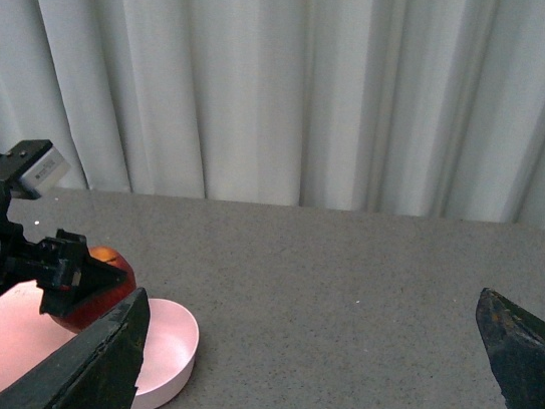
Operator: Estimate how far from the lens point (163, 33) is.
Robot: 579 mm
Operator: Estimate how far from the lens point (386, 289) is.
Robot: 525 mm
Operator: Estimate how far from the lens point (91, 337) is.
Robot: 79 mm
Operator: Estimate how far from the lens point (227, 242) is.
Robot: 615 mm
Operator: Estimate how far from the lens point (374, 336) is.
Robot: 456 mm
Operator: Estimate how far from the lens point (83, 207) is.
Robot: 708 mm
